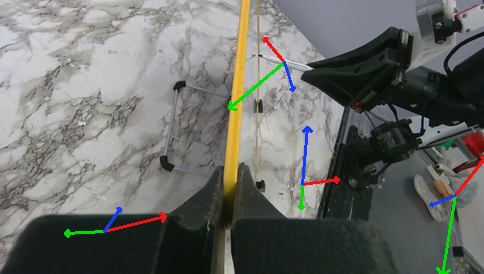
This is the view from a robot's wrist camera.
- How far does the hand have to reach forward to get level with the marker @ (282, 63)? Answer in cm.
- 23.8 centimeters
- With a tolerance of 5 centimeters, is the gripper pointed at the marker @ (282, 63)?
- No
